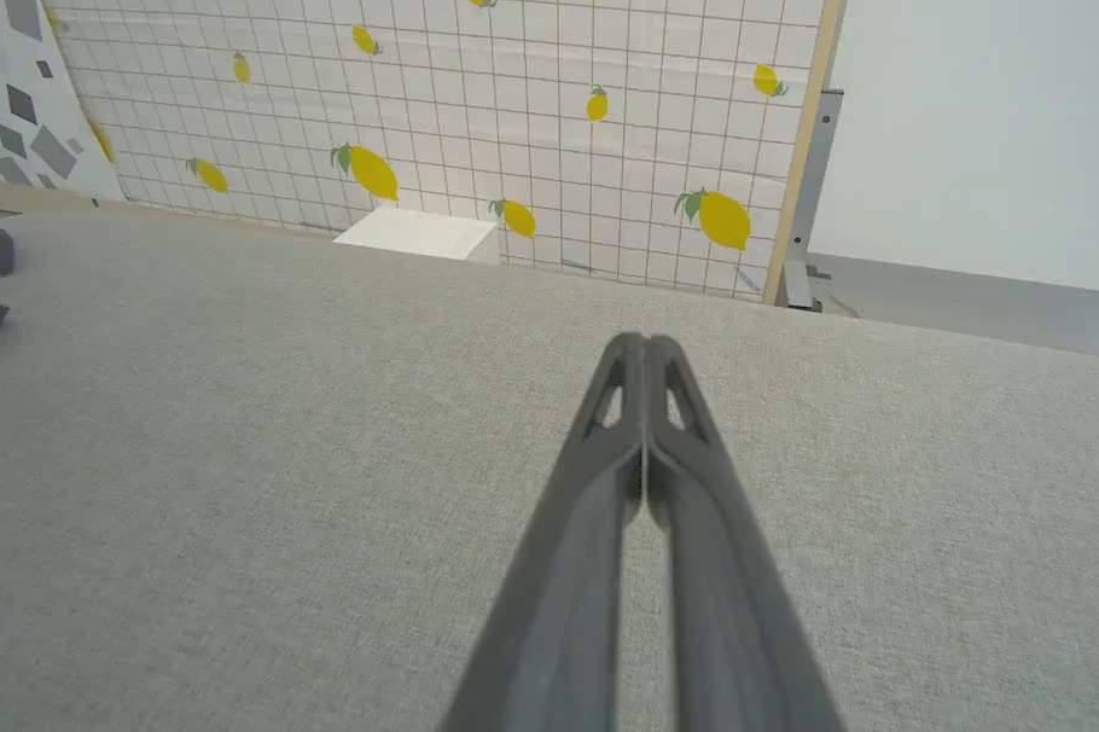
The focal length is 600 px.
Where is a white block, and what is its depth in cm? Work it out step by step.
Location: (399, 228)
Edge pixels: (356, 223), (498, 243)
Size in pixels = sqrt((498 - 356)**2 + (243 - 223)**2) = 143 px
Physical size ~ 24.1 cm
Depth = focal length * physical size / size in pixels = 600 * 24.1 / 143 = 101.1 cm
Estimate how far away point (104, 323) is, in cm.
36.5
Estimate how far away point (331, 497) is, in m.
0.260
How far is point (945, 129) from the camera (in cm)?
94.3
